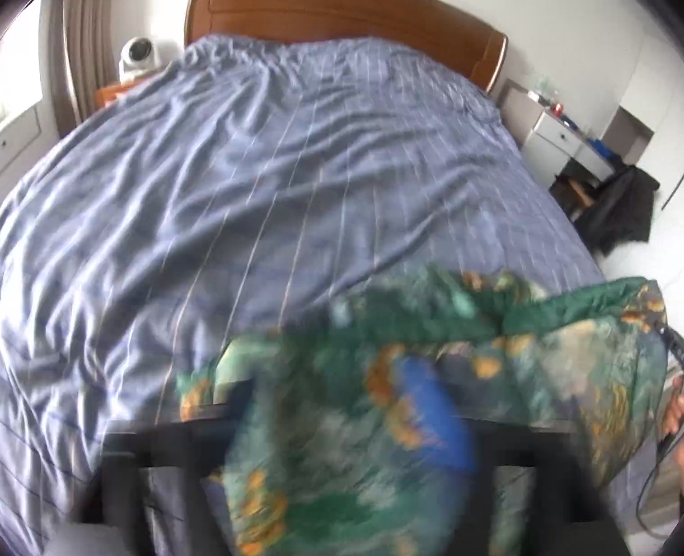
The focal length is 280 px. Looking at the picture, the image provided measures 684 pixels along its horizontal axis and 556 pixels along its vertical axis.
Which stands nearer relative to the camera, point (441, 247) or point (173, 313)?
point (173, 313)

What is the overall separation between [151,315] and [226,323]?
3.05 inches

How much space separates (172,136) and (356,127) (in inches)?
16.13

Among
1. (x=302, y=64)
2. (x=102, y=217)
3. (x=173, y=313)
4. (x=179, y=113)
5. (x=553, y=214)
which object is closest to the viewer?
(x=173, y=313)

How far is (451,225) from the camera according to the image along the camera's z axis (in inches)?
16.93

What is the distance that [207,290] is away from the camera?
0.25m

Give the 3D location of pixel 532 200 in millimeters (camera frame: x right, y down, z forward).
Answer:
(543, -226, 639)

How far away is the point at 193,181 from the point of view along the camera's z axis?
0.35 meters

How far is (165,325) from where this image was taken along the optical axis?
218mm

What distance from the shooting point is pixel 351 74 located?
36.29 inches

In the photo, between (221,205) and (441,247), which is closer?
(221,205)

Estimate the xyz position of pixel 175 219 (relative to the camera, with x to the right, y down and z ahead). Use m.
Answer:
(-0.201, -0.072, 0.289)

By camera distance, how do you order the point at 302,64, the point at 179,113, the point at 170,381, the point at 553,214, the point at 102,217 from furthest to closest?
the point at 302,64 → the point at 553,214 → the point at 179,113 → the point at 102,217 → the point at 170,381

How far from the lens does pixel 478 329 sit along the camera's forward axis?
28.4 centimetres

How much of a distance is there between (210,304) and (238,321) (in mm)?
33

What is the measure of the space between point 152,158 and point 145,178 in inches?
2.67

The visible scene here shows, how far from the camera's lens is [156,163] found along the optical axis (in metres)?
0.36

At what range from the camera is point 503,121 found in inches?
54.79

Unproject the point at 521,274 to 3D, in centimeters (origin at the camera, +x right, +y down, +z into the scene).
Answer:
(30.5, -0.8, 40.6)

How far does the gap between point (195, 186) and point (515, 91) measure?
1928 mm

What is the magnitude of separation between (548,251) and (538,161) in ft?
4.26

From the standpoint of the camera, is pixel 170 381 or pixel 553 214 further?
pixel 553 214

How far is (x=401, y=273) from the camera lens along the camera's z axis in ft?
1.10
